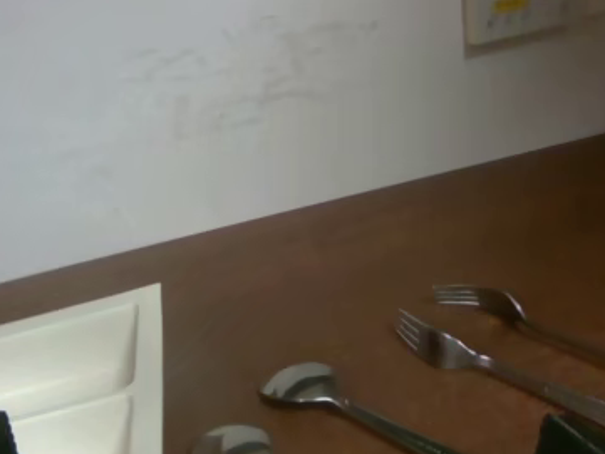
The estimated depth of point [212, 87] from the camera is 58cm.
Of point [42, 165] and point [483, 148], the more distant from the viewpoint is point [483, 148].
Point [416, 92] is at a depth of 63cm.
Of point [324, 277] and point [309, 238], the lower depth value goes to point [324, 277].
